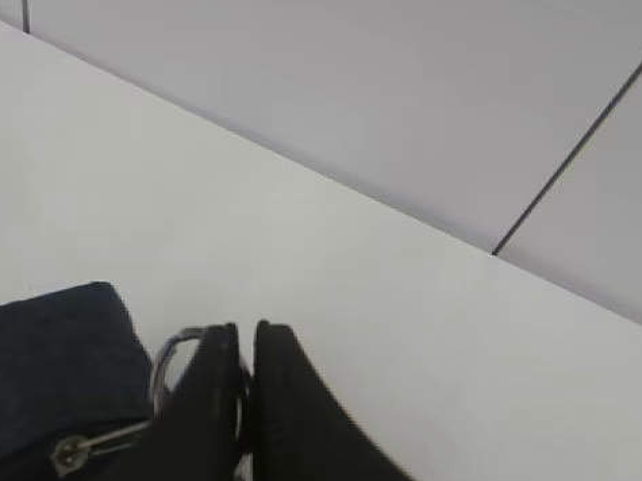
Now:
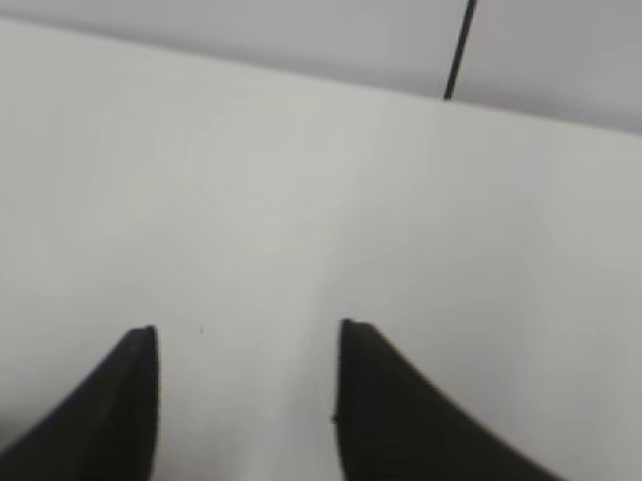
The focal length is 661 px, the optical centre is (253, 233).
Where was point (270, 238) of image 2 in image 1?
[352, 321]
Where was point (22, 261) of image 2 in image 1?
[155, 292]
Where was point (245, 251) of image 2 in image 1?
[332, 327]
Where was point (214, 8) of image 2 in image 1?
[329, 133]
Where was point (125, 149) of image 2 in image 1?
[240, 222]
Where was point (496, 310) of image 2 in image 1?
[516, 414]
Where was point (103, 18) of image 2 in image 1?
[231, 112]
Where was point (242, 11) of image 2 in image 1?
[352, 142]
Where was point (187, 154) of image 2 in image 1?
[289, 239]
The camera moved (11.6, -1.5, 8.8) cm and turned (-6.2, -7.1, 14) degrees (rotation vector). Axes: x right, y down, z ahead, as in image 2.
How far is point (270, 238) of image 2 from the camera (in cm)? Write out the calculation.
Same point in image 1: (352, 321)
Lens distortion: small
Without the rotation = (352, 321) rotated by (6.2, 7.1, -14) degrees = (446, 214)
Shift in x = 446 - 270 = 176 px
Pixels from centre = 446 - 253 = 193 px
Depth = (focal length · move right - pixels from centre · move ahead) / shift = (661 · 11.6 - 193 · 8.8) / 176 = (7667.6 - 1698.4) / 176 = 5969.2 / 176 = 33.9 cm
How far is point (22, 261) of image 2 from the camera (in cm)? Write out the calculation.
Same point in image 1: (155, 292)
Lens distortion: small
Without the rotation = (155, 292) rotated by (6.2, 7.1, -14) degrees = (245, 232)
Shift in x = 245 - 22 = 223 px
Pixels from centre = 245 - 253 = -8 px
Depth = (focal length · move right - pixels from centre · move ahead) / shift = (661 · 11.6 - (-8) · 8.8) / 223 = (7667.6 - (-70.4)) / 223 = 7738 / 223 = 34.7 cm
